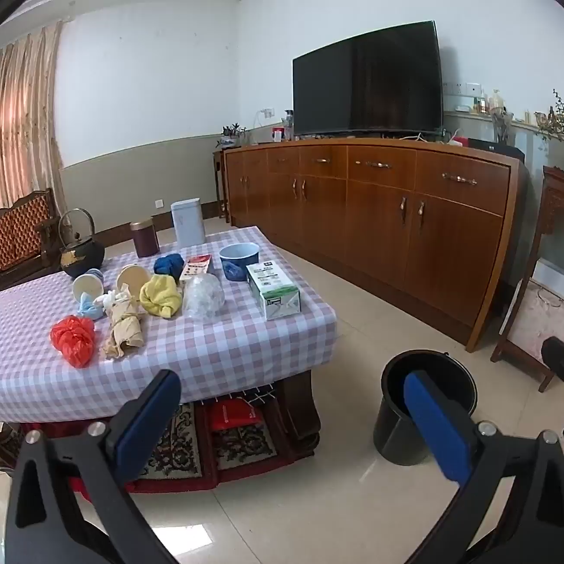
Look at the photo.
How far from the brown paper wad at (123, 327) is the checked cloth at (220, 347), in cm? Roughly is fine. Approximately 15 centimeters.
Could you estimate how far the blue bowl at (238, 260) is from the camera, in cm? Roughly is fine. The depth is 47 centimeters.
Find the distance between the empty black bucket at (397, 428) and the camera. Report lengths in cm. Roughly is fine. Roughly 49 centimeters from the viewpoint.
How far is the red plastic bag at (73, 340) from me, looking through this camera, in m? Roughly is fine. It's 0.29 meters away.
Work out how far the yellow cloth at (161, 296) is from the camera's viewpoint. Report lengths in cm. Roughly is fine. Around 39 centimeters.
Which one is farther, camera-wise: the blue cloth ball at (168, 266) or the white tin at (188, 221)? It's the white tin.
